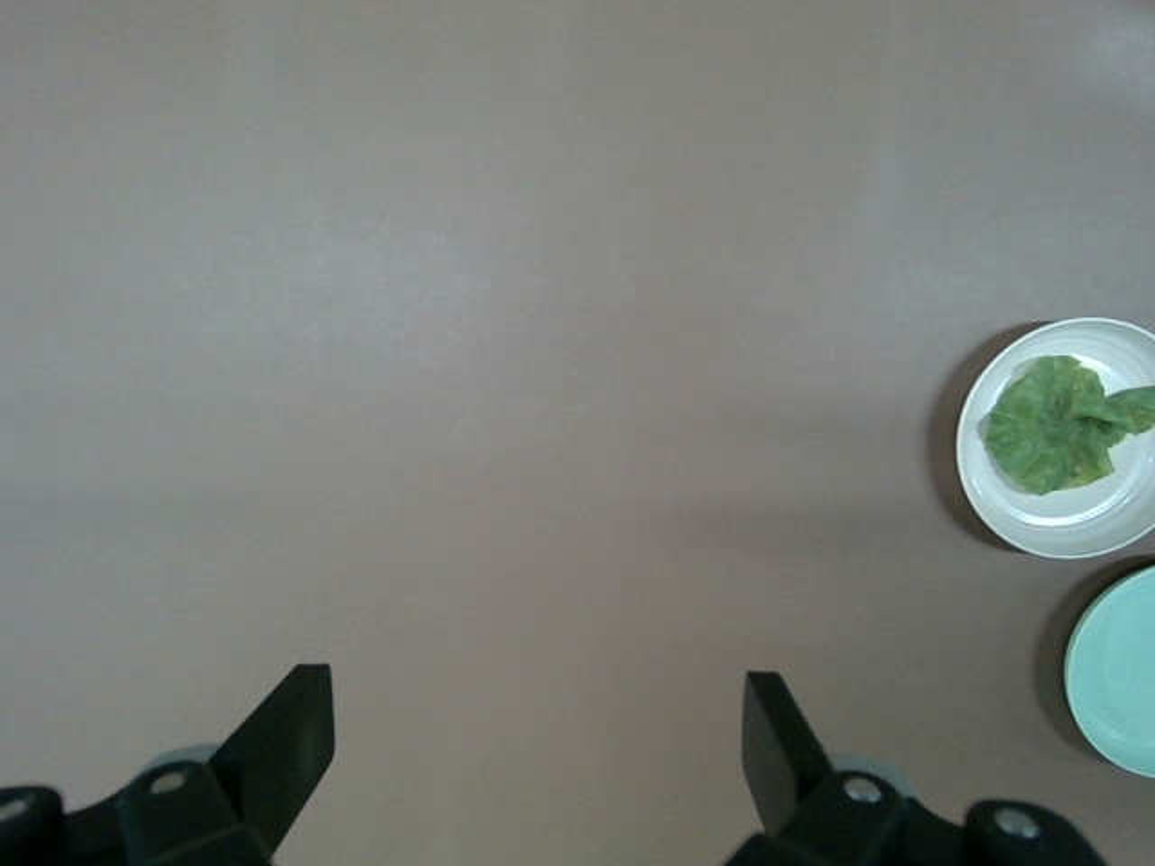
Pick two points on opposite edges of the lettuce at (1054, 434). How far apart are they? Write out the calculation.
Physical size ≈ 10.8 cm
Edge pixels: (1010, 483), (1101, 383)
Apparent size = √((1101 - 1010)² + (483 - 383)²) = 135 px
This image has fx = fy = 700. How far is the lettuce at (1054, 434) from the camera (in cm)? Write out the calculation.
Depth = focal length × physical size / apparent size = 700 × 10.8 / 135 = 56.0 cm
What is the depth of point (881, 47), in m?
0.552
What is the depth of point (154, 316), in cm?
58.7
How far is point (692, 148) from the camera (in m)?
0.564
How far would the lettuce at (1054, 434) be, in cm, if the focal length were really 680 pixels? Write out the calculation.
Depth = focal length × physical size / apparent size = 680 × 10.8 / 135 = 54.4 cm
